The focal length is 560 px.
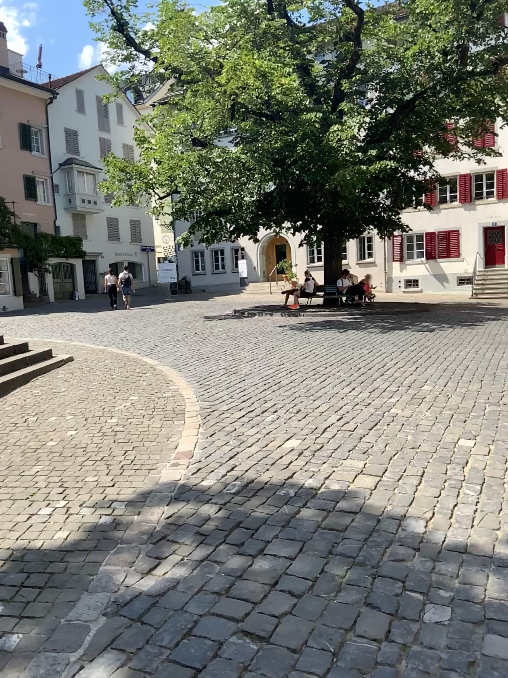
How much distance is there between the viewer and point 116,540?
10.5 feet

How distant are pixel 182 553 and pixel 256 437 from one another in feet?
6.19

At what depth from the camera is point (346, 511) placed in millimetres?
3412

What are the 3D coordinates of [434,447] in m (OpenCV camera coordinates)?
(1.39, 0.86, 4.38)

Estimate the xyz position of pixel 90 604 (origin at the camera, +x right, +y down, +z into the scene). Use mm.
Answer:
(-766, 1238, 2615)

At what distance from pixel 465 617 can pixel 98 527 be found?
2077 millimetres

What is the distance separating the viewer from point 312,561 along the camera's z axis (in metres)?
2.84

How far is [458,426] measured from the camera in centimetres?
479

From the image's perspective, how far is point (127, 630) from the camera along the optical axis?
2.41 metres

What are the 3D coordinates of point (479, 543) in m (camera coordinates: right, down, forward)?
(1.18, 1.08, 2.96)

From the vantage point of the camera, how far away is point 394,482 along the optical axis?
3824 mm

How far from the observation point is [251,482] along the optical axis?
3.92 metres

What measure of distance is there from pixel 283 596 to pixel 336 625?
0.30 meters

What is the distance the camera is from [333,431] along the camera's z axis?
16.0 ft

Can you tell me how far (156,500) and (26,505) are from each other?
0.85 meters

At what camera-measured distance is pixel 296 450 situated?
449 centimetres
